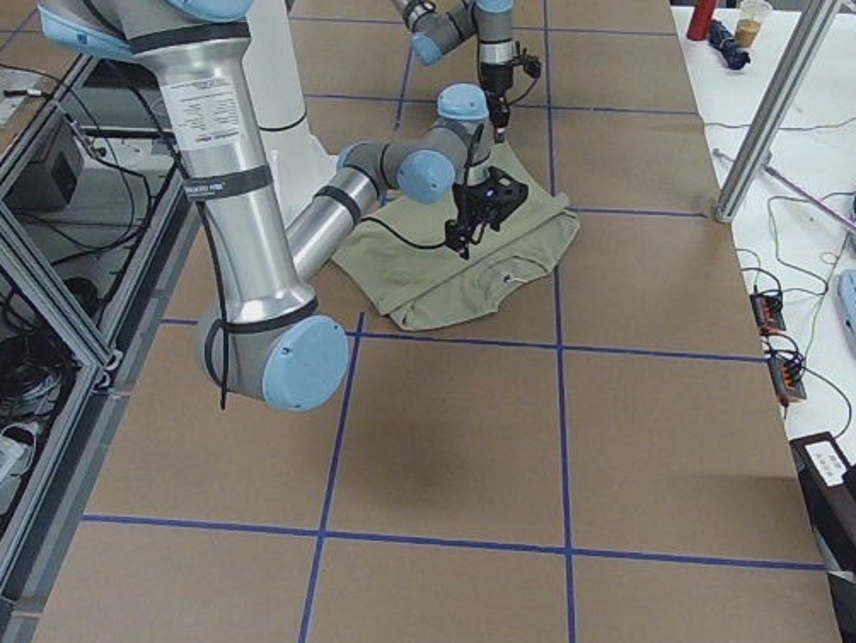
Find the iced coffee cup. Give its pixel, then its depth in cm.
(752, 14), 201.9 cm
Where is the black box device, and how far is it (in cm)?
(53, 176), 243.0 cm
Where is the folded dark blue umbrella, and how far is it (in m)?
(720, 38), 2.025 m
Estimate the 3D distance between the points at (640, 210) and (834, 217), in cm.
53.3
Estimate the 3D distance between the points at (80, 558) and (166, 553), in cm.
13.2
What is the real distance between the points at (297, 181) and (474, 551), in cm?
88.1
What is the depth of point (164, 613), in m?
0.95
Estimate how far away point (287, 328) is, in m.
0.71
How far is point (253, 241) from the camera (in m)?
0.68
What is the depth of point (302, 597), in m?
0.96
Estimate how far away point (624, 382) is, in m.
1.19
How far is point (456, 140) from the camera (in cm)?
94.3
